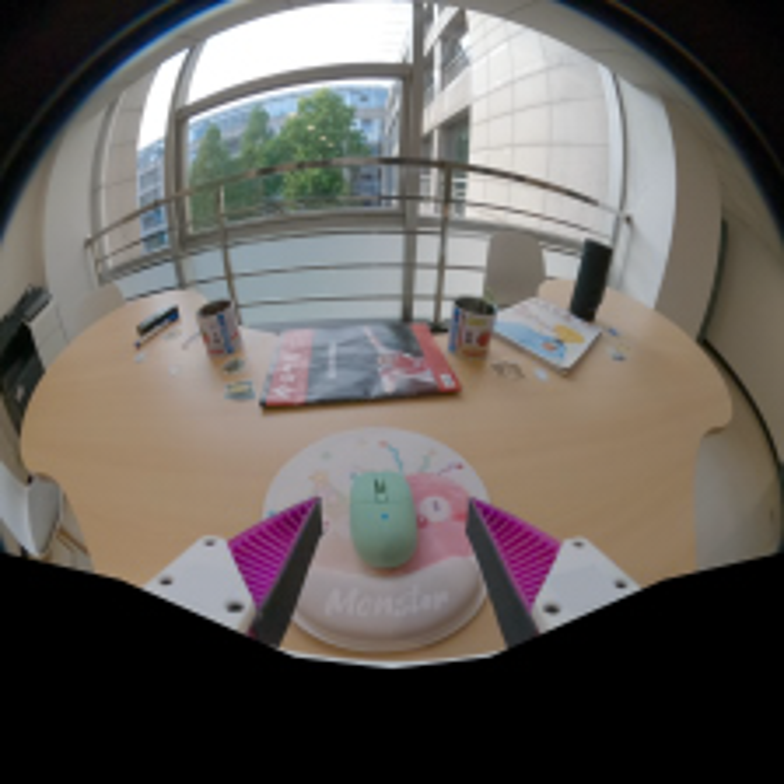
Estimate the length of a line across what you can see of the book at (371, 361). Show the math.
Real span ~ 27.4 cm
Edges: (272, 369), (443, 356)
Apparent span = sqrt((443 - 272)**2 + (369 - 356)**2) = 171 px
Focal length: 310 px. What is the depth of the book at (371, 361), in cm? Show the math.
Depth = focal length * real span / apparent span = 310 * 27.4 / 171 = 49.7 cm
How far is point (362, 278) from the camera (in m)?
1.79
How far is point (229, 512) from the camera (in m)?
0.27
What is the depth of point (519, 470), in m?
0.33
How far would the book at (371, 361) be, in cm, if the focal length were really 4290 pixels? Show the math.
Depth = focal length * real span / apparent span = 4290 * 27.4 / 171 = 687.4 cm
